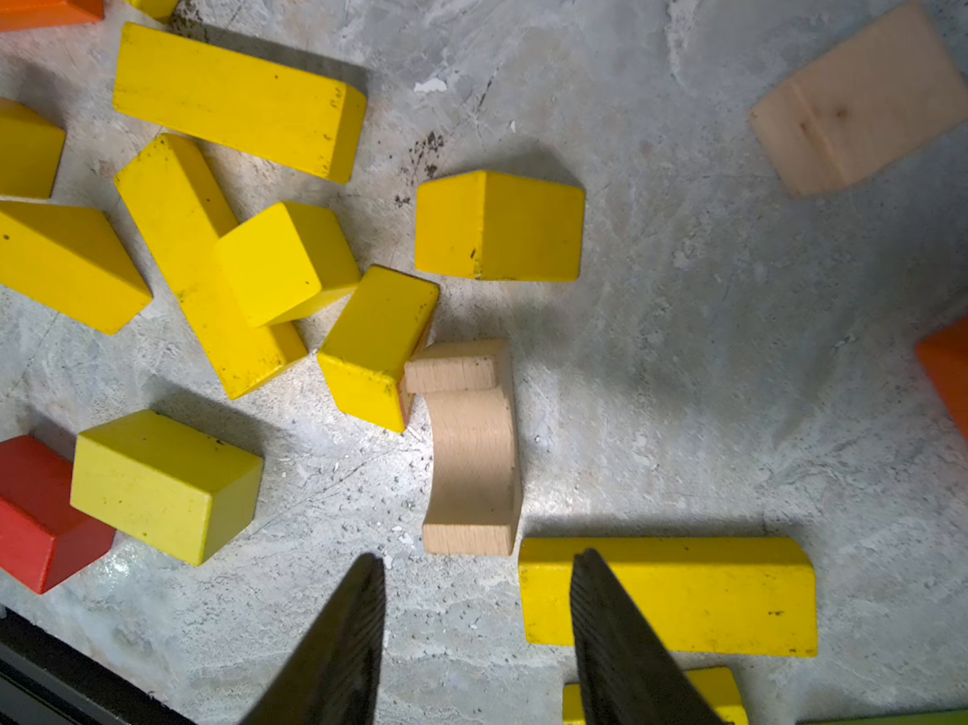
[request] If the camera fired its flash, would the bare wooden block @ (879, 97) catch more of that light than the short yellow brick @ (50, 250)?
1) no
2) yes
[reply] 2
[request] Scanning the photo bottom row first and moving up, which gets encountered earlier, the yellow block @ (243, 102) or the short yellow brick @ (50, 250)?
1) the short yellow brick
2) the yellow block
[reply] 1
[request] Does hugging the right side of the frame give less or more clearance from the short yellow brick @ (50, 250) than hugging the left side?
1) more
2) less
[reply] 1
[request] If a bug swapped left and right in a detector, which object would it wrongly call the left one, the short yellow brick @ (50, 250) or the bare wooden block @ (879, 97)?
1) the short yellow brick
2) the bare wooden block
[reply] 2
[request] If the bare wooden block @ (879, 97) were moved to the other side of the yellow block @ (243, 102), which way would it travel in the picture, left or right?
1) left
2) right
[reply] 1
